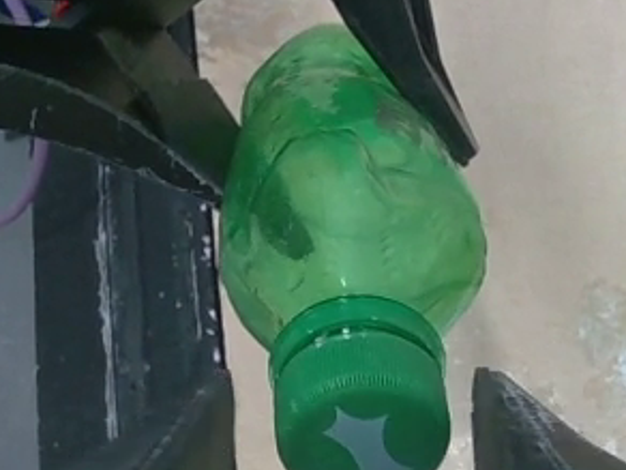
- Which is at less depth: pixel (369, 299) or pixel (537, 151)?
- pixel (369, 299)
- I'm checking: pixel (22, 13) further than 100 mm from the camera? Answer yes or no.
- yes
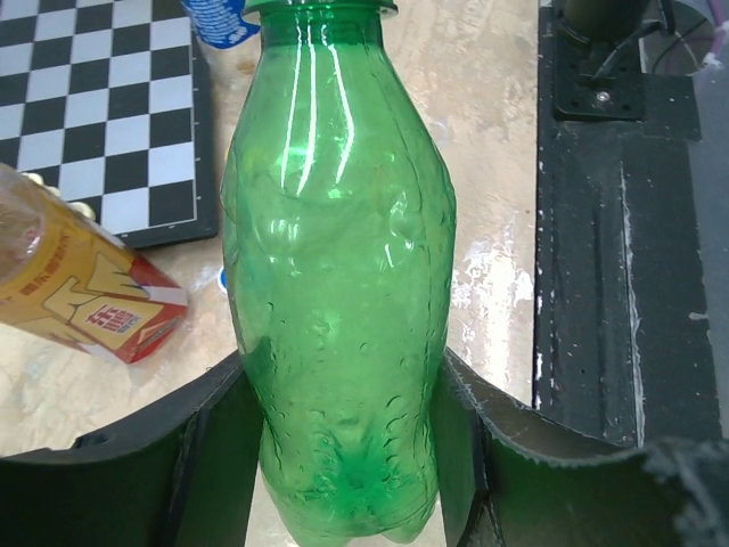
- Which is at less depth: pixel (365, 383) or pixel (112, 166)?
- pixel (365, 383)
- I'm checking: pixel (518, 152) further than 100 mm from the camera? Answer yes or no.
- yes
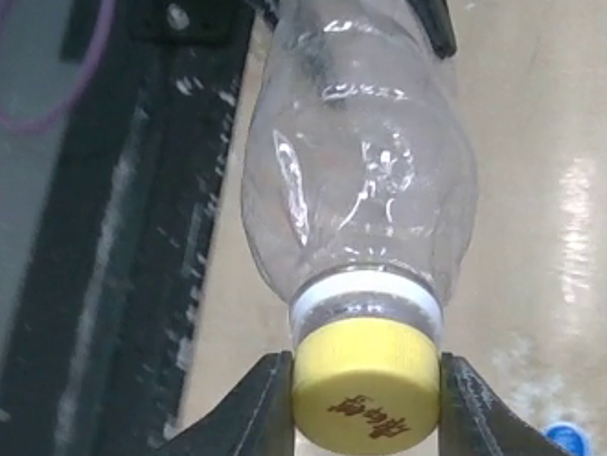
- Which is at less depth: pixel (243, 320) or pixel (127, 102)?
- pixel (243, 320)
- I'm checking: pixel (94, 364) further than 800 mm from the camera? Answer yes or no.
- no
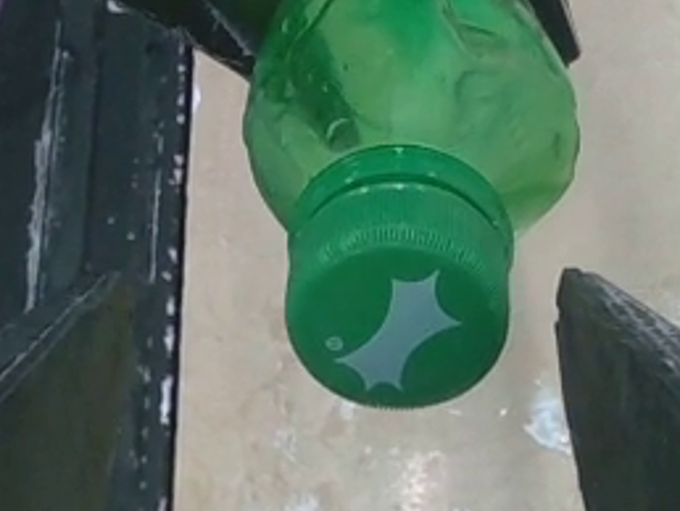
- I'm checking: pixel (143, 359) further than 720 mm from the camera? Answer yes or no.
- no
